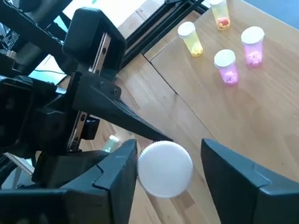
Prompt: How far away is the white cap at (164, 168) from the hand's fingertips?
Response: 15 millimeters

